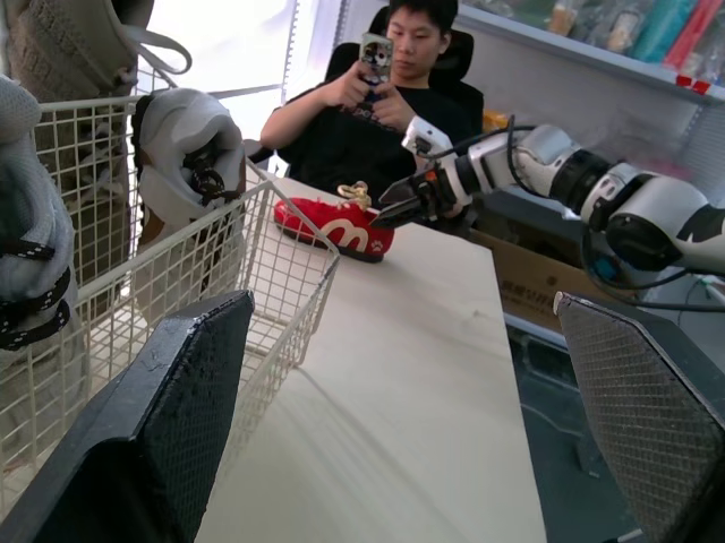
The front-to-back separation from point x=689, y=373 back to point x=49, y=327 is 8.0 cm.
Relative to the camera, point x=375, y=109 sits at a depth of 108.2 cm.
Measured in 3D, the distance from point x=689, y=373 to point x=382, y=489 is 27.0 cm.
Measured in 3D, the distance from point x=281, y=145 to point x=314, y=115 is 13.7 cm.
Measured from the camera, the farther of point x=314, y=115 and point x=382, y=489 is point x=314, y=115.
The Euclidean distance from point x=58, y=350 to point x=375, y=109 measures 102.1 cm.
